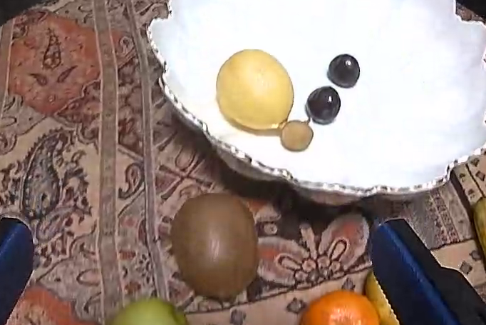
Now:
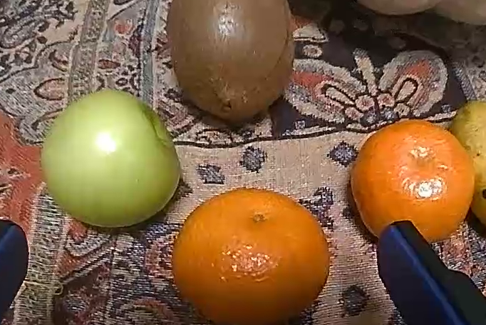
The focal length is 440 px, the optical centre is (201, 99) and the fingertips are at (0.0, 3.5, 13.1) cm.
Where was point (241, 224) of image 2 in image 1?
out of view
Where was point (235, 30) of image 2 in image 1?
[221, 251]
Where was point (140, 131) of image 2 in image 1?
[168, 323]
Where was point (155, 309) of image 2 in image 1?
out of view
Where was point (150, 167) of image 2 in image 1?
out of view
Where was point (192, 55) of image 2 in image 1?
[193, 267]
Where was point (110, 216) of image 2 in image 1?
out of view
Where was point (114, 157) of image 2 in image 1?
out of view
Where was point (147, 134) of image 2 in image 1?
[173, 324]
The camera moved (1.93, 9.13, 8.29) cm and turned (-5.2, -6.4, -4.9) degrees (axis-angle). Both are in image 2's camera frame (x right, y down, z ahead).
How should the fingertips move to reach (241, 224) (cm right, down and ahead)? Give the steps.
Same point in image 1: out of view, so can't triangulate
Estimated depth ≈ 12.1 cm
Right of the camera = (x - centre x) × depth / focal length = (241 - 201) × 12.1 / 440 = 1.1 cm
Down from the camera = (y - centre y) × depth / focal length = (224 - 99) × 12.1 / 440 = 3.4 cm
From the fingertips = (right, down, depth) - fingertips = (1.1, 3.4, 12.1) - (0.0, 3.5, 13.1) = (1.1, -0.1, -1.0) cm
Between the fingers? yes
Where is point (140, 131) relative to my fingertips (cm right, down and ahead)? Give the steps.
Same point in image 1: (168, 323)
Lens distortion: too large to triangulate
Estimated depth ≈ 14.0 cm
Right of the camera = (x - centre x) × depth / focal length = (140 - 201) × 14.0 / 440 = -1.9 cm
Down from the camera = (y - centre y) × depth / focal length = (131 - 99) × 14.0 / 440 = 1.0 cm
From the fingertips = (right, down, depth) - fingertips = (-1.9, 1.0, 14.0) - (0.0, 3.5, 13.1) = (-1.9, -2.5, 0.9) cm
Between the fingers? no
